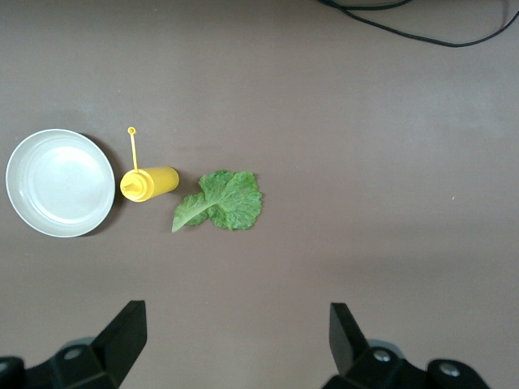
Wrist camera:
Question: If a spotlight crossed the photo starting at the left edge, would it light the yellow squeeze bottle seen at <141, 184> after or before lighting the centre?
Answer: before

Question: Imagine showing someone this image flipped left-to-right; which object would they see farther right, the yellow squeeze bottle seen at <141, 184> or the green lettuce leaf?
Answer: the yellow squeeze bottle

